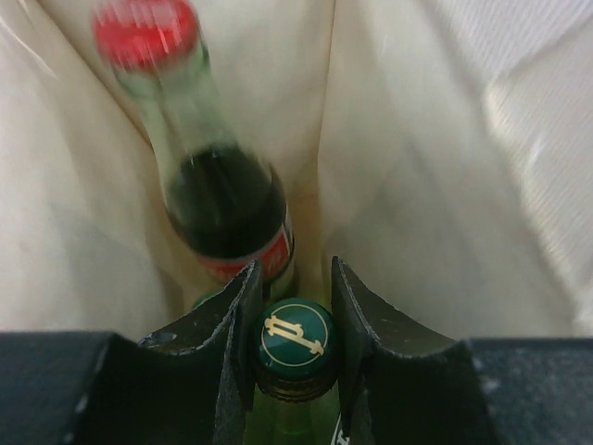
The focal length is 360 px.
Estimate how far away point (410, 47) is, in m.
0.116
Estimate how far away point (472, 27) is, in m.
0.096
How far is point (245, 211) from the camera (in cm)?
16.3
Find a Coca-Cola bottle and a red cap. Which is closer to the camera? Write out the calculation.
Coca-Cola bottle: at (223, 195), depth ≈ 15.4 cm
Red cap: at (141, 34), depth ≈ 8.9 cm
Comparison: 8.9 < 15.4
Closer to the camera: red cap
